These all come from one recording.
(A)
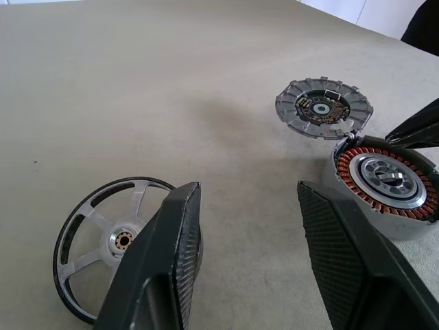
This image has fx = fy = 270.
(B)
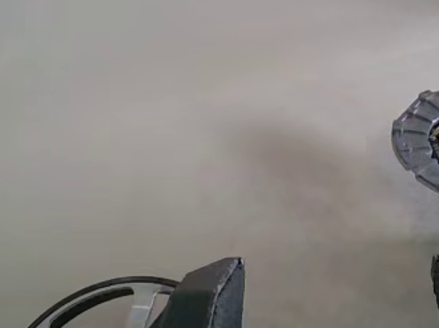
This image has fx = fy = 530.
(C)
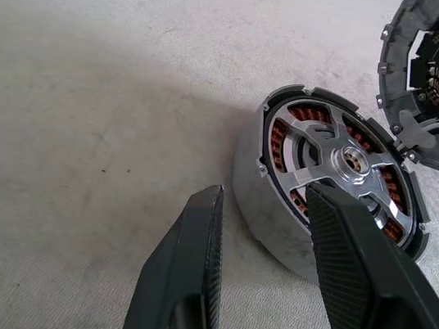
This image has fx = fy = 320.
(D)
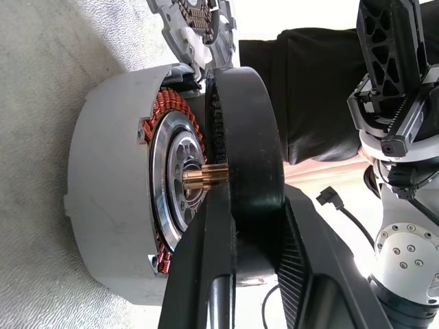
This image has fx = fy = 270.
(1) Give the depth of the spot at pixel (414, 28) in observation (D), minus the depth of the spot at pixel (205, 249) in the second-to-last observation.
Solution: 2.4 inches
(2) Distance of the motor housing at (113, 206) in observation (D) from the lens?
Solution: 3.2 inches
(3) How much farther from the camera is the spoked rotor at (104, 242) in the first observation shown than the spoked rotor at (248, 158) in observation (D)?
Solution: 2.9 inches
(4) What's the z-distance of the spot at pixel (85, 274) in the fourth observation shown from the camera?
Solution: 3.6 inches
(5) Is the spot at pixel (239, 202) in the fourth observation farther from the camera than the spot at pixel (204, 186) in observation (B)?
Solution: No
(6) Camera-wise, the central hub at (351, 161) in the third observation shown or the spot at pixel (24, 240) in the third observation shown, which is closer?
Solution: The spot at pixel (24, 240) in the third observation shown
